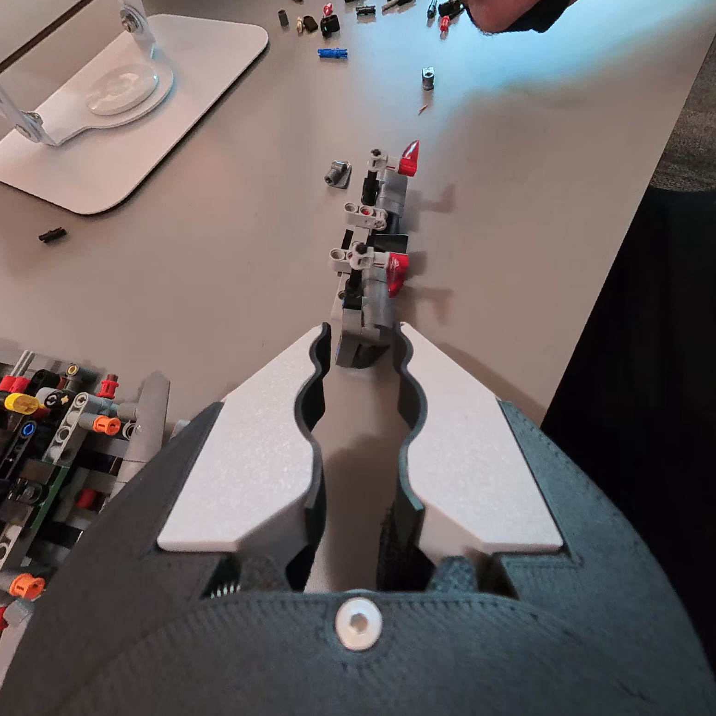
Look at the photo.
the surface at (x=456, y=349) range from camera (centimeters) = 17.9
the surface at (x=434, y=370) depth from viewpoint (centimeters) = 10.5
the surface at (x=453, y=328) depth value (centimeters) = 18.4
